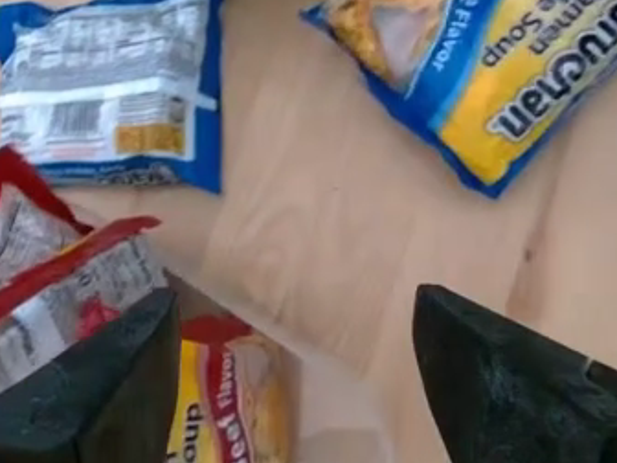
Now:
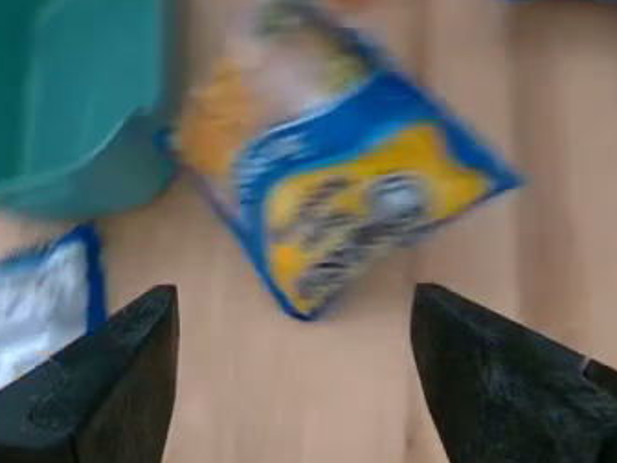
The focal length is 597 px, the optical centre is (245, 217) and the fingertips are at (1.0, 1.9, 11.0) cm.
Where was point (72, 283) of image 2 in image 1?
[193, 29]
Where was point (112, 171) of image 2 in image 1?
out of view
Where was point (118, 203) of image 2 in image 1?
out of view
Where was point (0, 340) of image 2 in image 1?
[109, 73]
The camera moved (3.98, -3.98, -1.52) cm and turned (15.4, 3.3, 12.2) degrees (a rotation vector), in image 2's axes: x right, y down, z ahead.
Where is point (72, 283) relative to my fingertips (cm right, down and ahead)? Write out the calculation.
In image 1: (193, 29)
Lens distortion: small
With the camera's turn undone = (193, 29) rotated by (-15.4, -3.3, -12.2) degrees = (141, 211)
Disparity in y = 211 - 283 = -72 px
Pixels from centre = 211 - 217 = -6 px
Depth = (focal length * move down - pixels from centre * move ahead) / disparity = (597 * (-3.98) - (-6) * (-1.52)) / (-72) = (-2376.06 - 9.12) / (-72) = -2385.18 / (-72) = 33.1 cm
Right of the camera = (x - centre x) * depth / focal length = (72 - 245) * 33.1 / 597 = -9.6 cm
Down from the camera = (y - centre y) * depth / focal length = (283 - 217) * 33.1 / 597 = 3.7 cm
From the fingertips = (right, down, depth) - fingertips = (-9.6, 3.7, 33.1) - (1.0, 1.9, 11.0) = (-10.6, 1.8, 22.1) cm
Between the fingers? no
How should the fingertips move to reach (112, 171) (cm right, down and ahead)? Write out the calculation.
In image 1: out of view, so can't triangulate
Estimated depth ~ 29.5 cm
Right of the camera = (x - centre x) * depth / focal length = (112 - 245) * 29.5 / 597 = -6.6 cm
Down from the camera = (y - centre y) * depth / focal length = (171 - 217) * 29.5 / 597 = -2.3 cm
From the fingertips = (right, down, depth) - fingertips = (-6.6, -2.3, 29.5) - (1.0, 1.9, 11.0) = (-7.6, -4.2, 18.5) cm
Between the fingers? no
